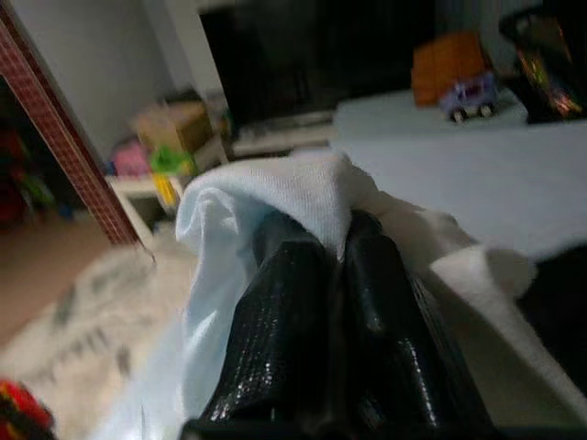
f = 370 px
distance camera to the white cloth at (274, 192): 9 centimeters
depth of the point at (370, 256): 7 centimeters
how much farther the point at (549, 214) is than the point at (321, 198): 35 centimeters
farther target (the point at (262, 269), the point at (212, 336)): the point at (212, 336)
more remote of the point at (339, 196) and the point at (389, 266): the point at (339, 196)
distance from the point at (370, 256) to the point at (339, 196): 2 centimeters
